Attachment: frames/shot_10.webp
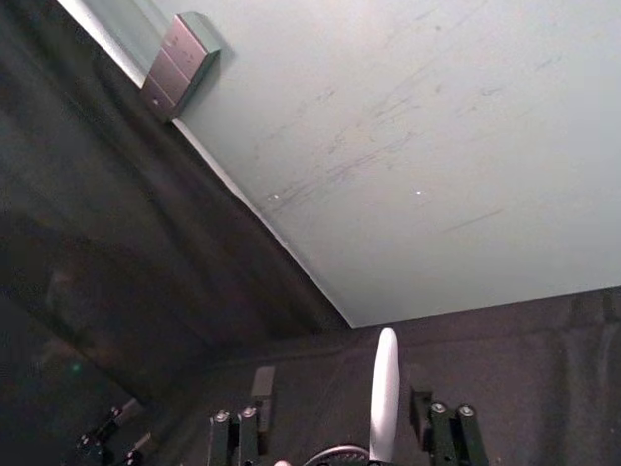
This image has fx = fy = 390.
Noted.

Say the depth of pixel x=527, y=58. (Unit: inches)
20 inches
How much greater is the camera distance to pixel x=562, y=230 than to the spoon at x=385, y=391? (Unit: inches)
19 inches
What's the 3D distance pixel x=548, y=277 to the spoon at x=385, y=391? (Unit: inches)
26 inches
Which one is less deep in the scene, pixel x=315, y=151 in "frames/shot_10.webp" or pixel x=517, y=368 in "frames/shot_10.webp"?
pixel x=517, y=368 in "frames/shot_10.webp"
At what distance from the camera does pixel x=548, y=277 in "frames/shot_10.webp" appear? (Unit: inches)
27 inches
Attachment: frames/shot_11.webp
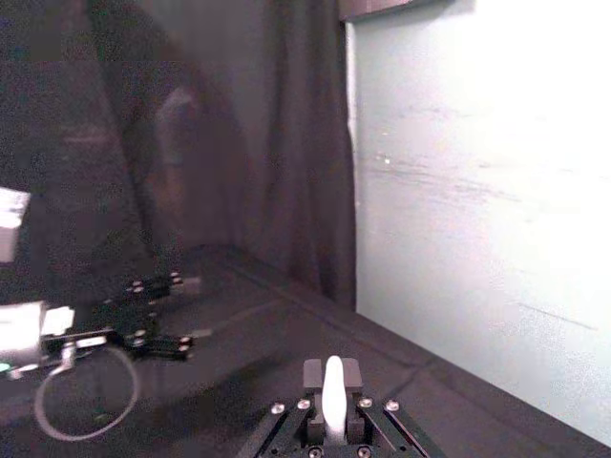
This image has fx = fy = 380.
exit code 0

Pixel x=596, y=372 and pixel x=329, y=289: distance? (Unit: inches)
22 inches
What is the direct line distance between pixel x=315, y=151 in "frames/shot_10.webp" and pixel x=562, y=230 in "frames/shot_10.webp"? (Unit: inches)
18 inches
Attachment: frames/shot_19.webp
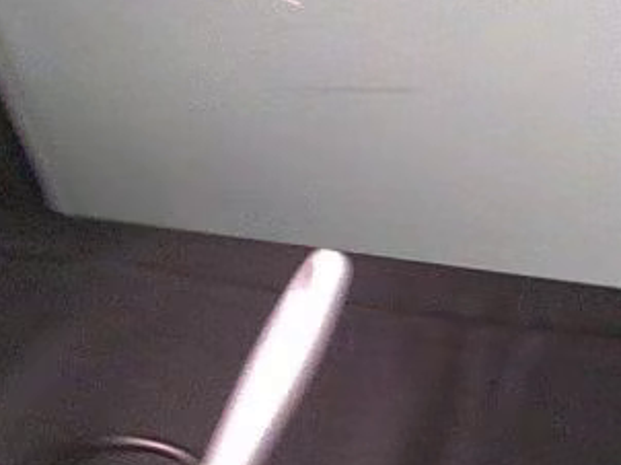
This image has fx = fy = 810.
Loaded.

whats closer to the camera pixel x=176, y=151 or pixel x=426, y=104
pixel x=426, y=104
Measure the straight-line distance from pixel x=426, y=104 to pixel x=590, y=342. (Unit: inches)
16 inches
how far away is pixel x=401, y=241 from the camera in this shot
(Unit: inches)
35 inches
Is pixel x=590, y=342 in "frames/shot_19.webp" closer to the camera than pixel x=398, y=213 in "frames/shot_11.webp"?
yes
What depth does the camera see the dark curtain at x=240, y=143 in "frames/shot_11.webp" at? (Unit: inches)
33 inches
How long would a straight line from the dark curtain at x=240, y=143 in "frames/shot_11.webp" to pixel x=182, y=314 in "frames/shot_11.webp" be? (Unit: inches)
16 inches
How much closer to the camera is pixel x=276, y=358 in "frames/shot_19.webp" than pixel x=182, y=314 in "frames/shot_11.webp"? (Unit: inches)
16 inches
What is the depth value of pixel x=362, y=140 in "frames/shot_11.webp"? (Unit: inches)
35 inches
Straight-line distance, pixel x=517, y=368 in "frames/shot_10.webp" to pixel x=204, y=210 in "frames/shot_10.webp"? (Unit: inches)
31 inches
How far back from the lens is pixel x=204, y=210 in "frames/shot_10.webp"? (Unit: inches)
38 inches
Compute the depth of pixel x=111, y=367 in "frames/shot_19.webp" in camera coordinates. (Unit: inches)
18 inches
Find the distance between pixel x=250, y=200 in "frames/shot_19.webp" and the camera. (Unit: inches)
37 inches
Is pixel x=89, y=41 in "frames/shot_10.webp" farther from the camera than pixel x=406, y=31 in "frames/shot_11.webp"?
yes
